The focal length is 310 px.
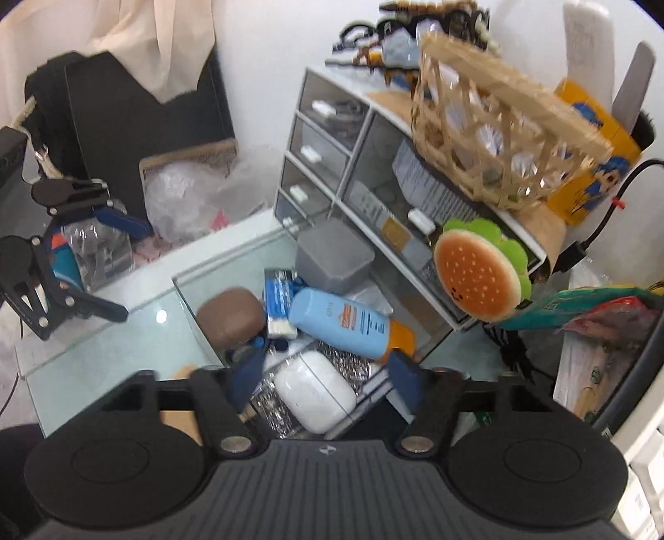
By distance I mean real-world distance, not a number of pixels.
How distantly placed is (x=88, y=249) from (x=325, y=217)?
42.2 cm

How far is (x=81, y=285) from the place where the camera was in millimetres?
452

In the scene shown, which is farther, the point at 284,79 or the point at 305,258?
the point at 284,79

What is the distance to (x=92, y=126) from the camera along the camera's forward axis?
1.362ft

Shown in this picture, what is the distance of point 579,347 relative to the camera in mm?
154

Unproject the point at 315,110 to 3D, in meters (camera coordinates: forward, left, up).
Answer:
(0.212, 0.010, 0.131)

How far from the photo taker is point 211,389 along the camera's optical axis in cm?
7.9

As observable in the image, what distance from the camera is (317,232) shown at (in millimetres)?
251

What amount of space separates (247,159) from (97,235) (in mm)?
305

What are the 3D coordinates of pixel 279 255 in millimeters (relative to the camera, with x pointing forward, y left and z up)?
(326, 52, 26)

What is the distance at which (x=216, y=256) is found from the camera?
0.306 metres

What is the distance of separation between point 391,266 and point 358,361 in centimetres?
8.5

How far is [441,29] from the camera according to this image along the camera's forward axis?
0.528ft

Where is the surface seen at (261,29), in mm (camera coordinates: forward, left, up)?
(418, 123, 463)

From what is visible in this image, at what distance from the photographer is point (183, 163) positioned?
1.601ft

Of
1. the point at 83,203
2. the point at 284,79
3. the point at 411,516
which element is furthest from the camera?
the point at 284,79

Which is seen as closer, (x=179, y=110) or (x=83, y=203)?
(x=83, y=203)

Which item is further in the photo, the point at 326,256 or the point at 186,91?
the point at 186,91

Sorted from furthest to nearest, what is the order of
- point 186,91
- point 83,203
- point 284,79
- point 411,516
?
1. point 186,91
2. point 284,79
3. point 83,203
4. point 411,516

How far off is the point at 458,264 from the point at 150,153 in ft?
2.137

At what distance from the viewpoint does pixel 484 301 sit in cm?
15.4

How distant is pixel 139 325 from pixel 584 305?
1.107 feet

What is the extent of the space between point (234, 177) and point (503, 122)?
1.584ft
